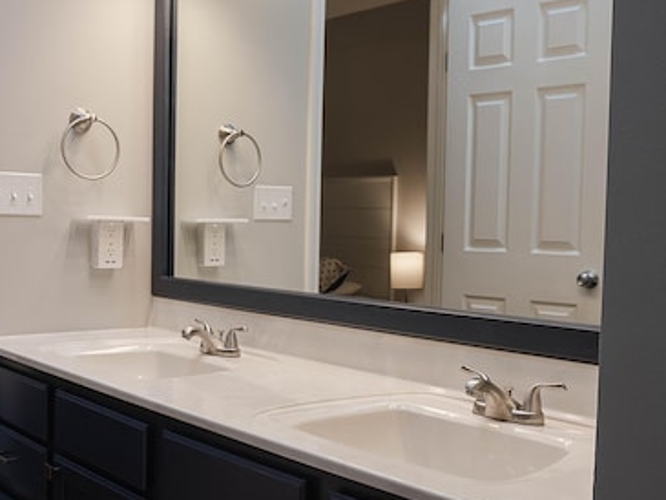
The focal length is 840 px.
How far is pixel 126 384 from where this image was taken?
5.50 ft

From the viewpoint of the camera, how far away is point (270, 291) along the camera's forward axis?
2.18m

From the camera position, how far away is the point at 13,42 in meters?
2.24

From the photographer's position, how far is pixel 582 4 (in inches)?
63.3

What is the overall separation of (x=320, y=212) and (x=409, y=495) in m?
1.18

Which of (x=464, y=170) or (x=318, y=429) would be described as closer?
(x=318, y=429)

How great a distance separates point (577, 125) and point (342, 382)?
0.70m

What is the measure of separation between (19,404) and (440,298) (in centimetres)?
107

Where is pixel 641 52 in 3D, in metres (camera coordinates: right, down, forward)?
(0.28, -0.18, 0.80)

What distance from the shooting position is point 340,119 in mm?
2111

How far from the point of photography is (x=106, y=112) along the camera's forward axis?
244 cm

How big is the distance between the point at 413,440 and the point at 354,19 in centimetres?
107

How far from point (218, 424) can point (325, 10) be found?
1212 millimetres

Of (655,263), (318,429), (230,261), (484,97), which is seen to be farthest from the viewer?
(230,261)

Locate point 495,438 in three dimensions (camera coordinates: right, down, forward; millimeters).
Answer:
(275, 322, 1446)

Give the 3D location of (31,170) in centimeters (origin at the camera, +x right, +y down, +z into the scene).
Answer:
(-84, -22, 229)

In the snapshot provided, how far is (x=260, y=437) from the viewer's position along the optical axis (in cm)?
129

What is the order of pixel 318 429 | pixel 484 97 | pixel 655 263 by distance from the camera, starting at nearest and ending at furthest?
pixel 655 263 < pixel 318 429 < pixel 484 97

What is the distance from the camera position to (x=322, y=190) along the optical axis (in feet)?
7.13

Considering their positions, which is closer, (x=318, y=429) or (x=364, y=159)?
(x=318, y=429)

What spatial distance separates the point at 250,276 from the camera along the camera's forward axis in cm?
231

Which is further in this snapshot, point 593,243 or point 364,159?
point 364,159

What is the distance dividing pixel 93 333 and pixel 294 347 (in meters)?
0.68
